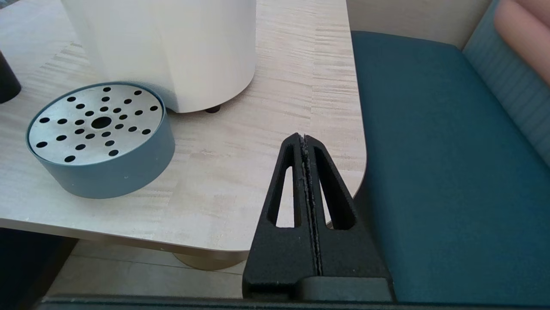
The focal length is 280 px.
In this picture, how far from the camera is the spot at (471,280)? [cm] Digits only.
51
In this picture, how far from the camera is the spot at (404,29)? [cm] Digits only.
121
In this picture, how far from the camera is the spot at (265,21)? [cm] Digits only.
55
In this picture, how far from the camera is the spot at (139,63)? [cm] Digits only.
28
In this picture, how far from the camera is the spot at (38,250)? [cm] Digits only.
84
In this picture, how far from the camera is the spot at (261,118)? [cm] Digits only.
35
